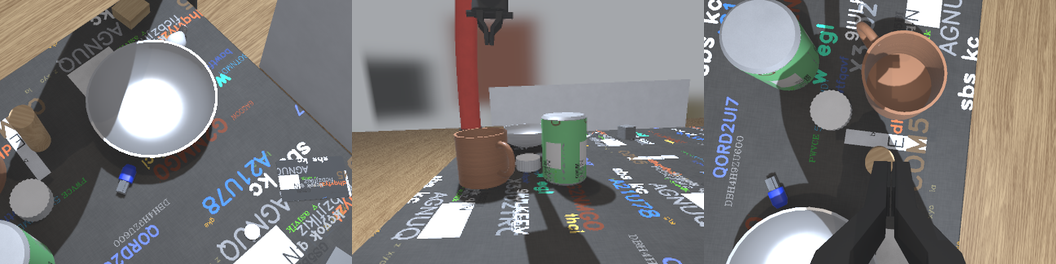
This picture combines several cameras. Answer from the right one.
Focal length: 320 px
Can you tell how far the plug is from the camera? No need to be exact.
380mm
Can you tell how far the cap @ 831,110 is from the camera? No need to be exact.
385mm
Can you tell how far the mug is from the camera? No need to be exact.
415mm
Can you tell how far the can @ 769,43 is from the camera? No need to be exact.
300mm
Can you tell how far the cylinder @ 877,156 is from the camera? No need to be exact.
330mm
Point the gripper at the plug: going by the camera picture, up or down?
Down
